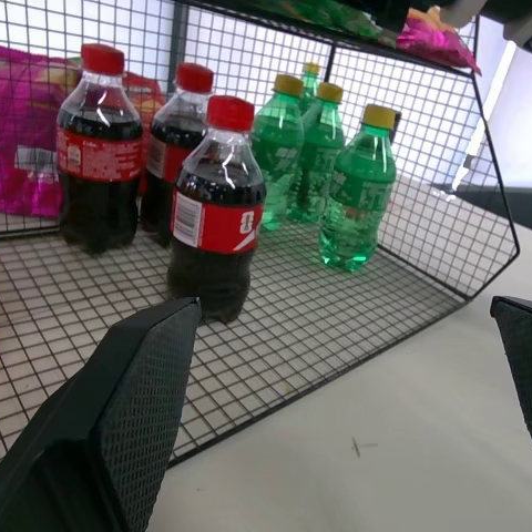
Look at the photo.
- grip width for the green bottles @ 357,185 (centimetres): 5.6
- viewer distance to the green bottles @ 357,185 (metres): 0.397
